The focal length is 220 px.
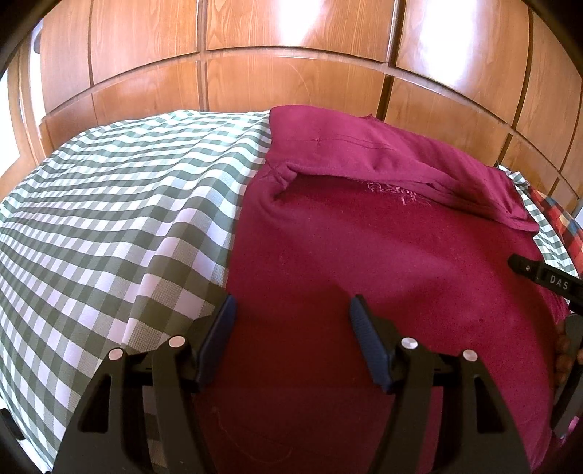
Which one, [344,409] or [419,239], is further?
[419,239]

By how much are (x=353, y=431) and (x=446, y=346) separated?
0.229ft

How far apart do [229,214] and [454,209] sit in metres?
0.213

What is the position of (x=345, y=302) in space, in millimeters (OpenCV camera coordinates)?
(29, 32, 116)

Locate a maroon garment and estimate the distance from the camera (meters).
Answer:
(364, 237), 0.149 meters

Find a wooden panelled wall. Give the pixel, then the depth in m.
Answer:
(291, 72), 0.335 m

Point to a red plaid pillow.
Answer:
(558, 218)

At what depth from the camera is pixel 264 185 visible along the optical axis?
0.170 meters

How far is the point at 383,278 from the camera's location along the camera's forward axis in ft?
0.418

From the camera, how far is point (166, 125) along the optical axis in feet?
1.021

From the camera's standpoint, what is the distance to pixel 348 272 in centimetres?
13.0

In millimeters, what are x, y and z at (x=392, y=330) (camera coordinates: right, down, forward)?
(41, 35, 79)

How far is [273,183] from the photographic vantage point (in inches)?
6.73

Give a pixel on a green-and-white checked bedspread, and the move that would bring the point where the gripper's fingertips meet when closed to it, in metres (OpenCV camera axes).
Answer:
(108, 200), offset (-0.192, -0.079, 0.046)

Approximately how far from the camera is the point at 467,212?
183mm

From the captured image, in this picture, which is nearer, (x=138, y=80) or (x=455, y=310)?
(x=455, y=310)

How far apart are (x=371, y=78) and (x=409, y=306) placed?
16.13 inches

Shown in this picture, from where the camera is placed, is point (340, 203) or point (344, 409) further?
point (340, 203)

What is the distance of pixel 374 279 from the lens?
127 mm

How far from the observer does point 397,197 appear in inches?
7.22

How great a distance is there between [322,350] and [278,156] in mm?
156
